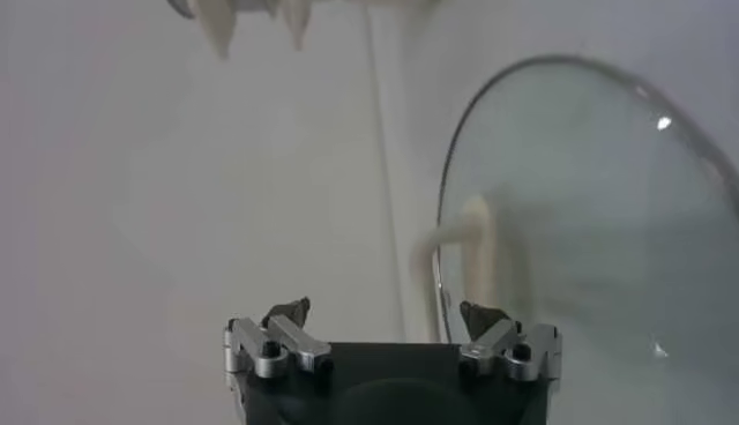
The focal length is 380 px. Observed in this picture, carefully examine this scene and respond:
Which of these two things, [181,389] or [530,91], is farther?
[181,389]

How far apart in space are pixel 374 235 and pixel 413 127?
8.42 inches

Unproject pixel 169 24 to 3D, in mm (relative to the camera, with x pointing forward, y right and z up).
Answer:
(594, -319, 298)

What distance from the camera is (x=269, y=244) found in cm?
58.5

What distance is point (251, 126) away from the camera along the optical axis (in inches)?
23.44

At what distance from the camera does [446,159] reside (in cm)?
34.9

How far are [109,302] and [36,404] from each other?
0.167 metres

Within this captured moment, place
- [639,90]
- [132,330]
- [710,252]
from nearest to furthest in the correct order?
[710,252] → [639,90] → [132,330]

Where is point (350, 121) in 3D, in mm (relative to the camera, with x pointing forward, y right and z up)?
(613, -34, 149)

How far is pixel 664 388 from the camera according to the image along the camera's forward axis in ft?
0.514

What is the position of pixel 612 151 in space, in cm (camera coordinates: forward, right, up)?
(16.9, 10.8, 2.8)

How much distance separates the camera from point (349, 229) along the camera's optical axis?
1.969 feet

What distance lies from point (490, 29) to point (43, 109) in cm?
65.3

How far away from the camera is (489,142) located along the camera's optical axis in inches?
10.78

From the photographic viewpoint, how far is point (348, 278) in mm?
595

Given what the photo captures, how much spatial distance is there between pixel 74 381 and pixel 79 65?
470mm

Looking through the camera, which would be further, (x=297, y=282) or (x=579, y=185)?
(x=297, y=282)

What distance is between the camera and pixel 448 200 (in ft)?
1.177

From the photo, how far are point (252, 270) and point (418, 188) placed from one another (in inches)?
11.59

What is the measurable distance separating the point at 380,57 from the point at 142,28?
0.378 meters

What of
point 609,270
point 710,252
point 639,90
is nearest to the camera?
point 710,252

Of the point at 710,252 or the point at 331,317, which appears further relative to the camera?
the point at 331,317

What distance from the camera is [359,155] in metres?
0.610
